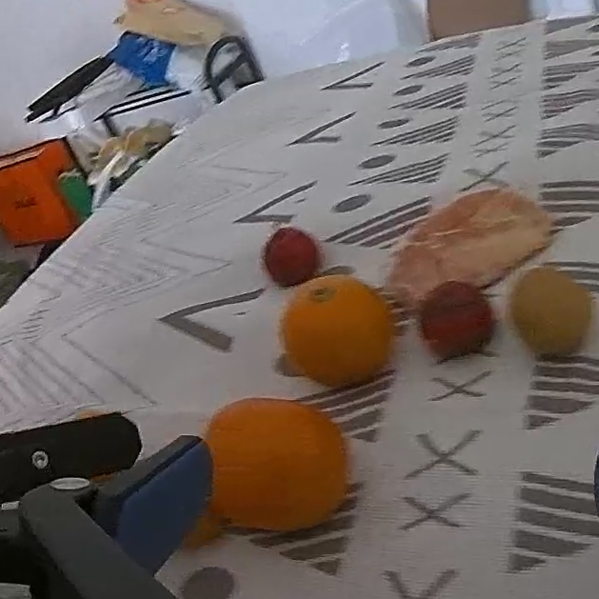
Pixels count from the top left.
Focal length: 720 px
- Which image half, left or right, should the arm drop a lid in so it shares a side with the small yellow fruit at pixel (551, 307)?
a. right b. left
- a. right
- Because of the orange box at pixel (17, 182), which side of the frame is the safe lane, right or left?
a. right b. left
- a. right
- If this photo were mirrored horizontally, would the larger orange at pixel (276, 453) appear to the left or right of the small yellow fruit at pixel (551, 307)?
a. left b. right
- b. right
- Scanning the photo from top to bottom, which of the small yellow fruit at pixel (551, 307) or the larger orange at pixel (276, 453) would you reach last?
a. the larger orange b. the small yellow fruit
- a. the larger orange
